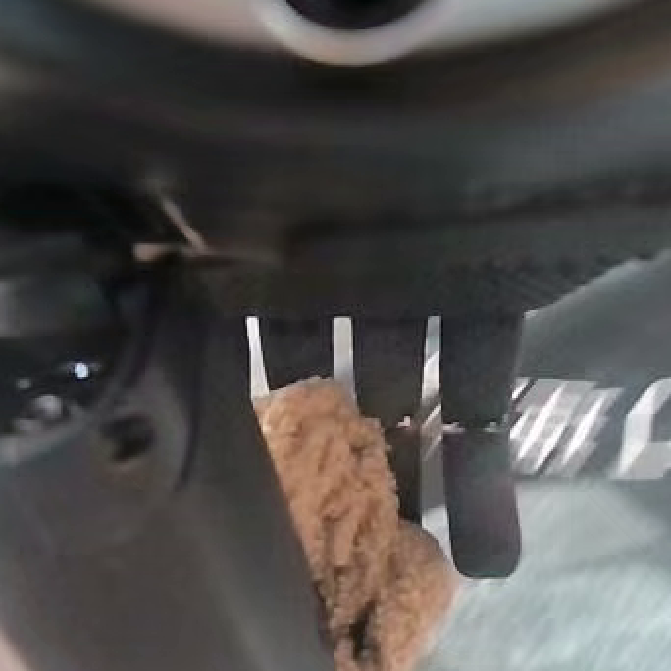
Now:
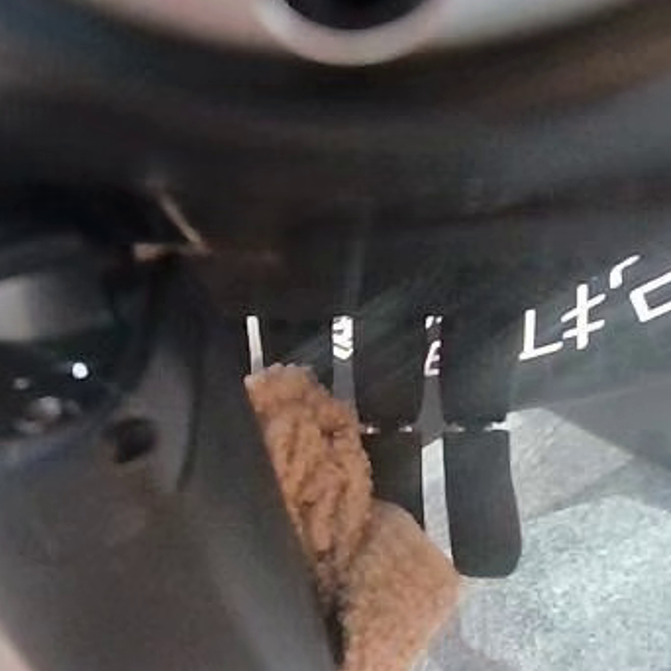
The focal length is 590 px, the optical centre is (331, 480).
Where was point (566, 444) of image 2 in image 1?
[596, 506]
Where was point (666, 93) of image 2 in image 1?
on the gripper
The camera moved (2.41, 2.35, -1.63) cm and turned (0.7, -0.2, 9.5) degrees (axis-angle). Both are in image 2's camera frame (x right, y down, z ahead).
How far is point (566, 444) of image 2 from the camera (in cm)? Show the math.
Same point in image 1: (596, 506)
Lens distortion: small
With the camera's turn undone = (596, 506) rotated by (-0.7, 0.2, -9.5) degrees = (600, 469)
Parallax in x = 600 − 566 = 34 px
Pixels from centre = 600 − 331 = 269 px
Depth = (focal length × move right − pixels from centre × move ahead) ÷ parallax = (590 × 2.41 − 269 × (-1.63)) ÷ 34 = (1421.9 − (-438.47)) ÷ 34 = 1860.37 ÷ 34 = 54.7 cm
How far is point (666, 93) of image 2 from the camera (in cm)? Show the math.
Same point in image 1: it moves with the camera, so can't triangulate
Depth ≈ 4.6 cm
